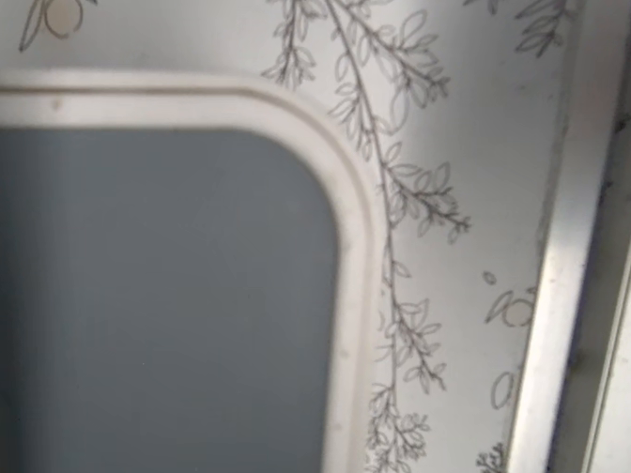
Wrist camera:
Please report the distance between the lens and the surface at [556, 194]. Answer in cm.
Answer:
14.9
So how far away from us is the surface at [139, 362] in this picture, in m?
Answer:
0.073
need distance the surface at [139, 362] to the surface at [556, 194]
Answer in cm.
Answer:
10.2
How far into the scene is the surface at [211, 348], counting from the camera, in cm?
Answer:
7.5
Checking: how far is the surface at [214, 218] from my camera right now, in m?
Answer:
0.072
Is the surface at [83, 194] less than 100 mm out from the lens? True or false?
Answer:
true
